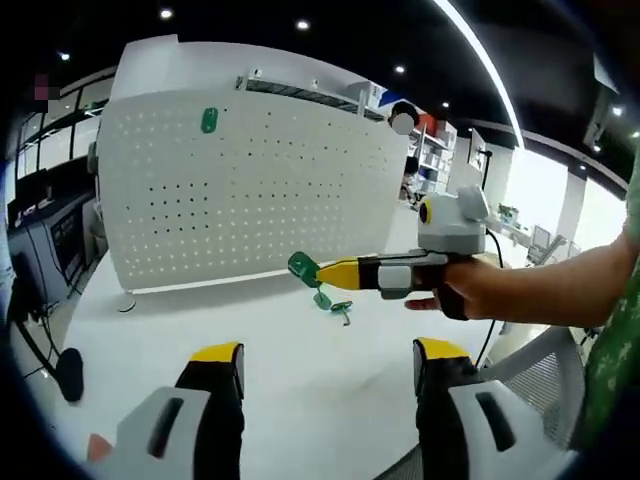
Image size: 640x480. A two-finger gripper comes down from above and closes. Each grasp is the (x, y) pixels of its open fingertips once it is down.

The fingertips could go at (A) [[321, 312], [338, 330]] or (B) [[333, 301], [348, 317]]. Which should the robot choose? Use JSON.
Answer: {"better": "B", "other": "misses"}

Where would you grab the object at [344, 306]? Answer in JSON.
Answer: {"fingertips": [[321, 311], [359, 305]]}

